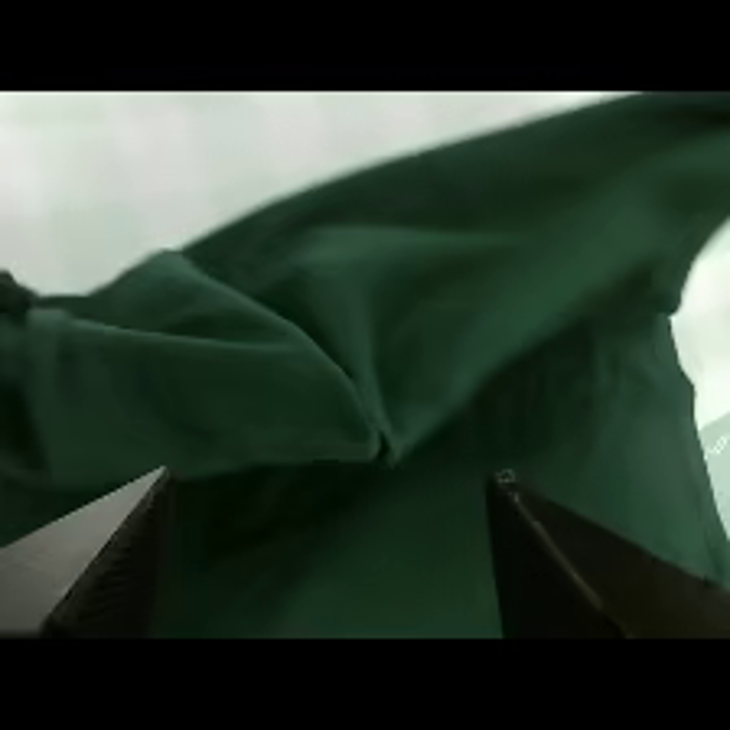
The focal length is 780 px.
Looking through the camera, the spot at pixel (275, 131) is about 39.4 centimeters away.
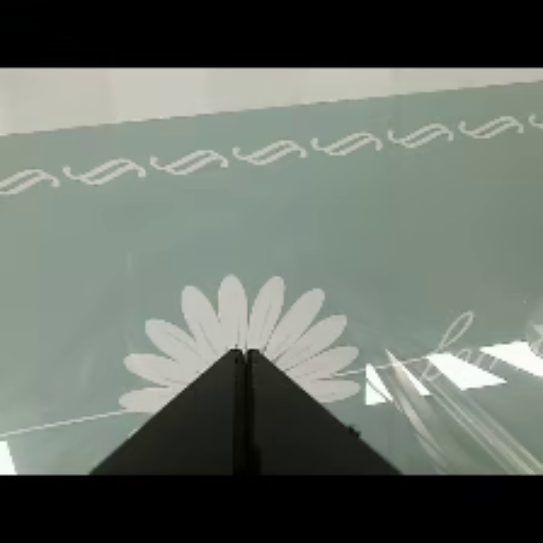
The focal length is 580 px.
Looking through the camera, the spot at pixel (478, 83) is about 26.3 centimeters away.
